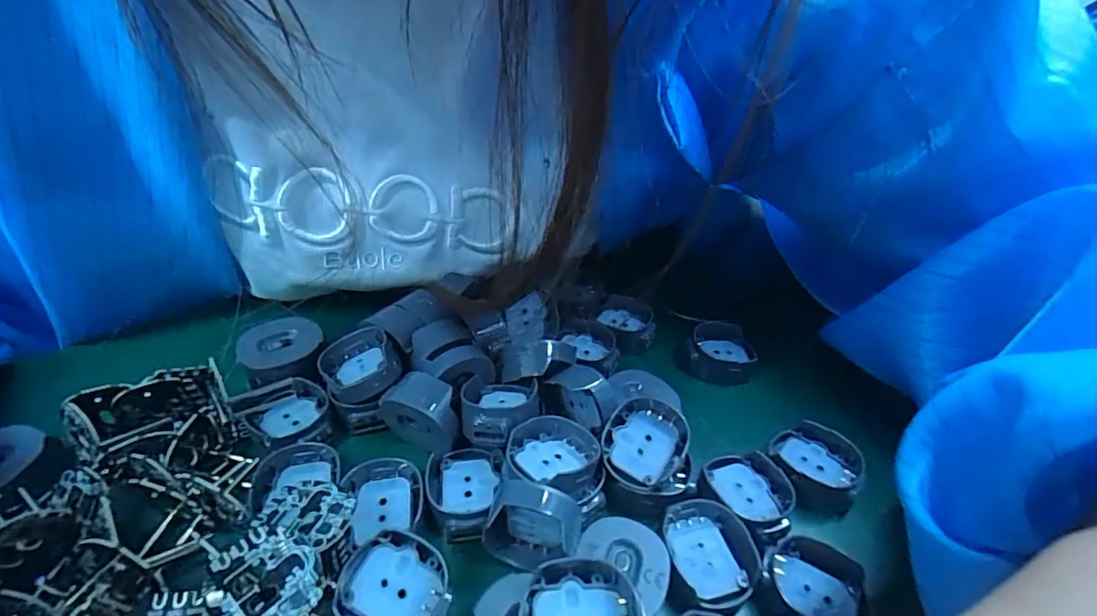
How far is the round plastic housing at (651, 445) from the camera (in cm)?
16.3
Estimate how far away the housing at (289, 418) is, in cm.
18.0
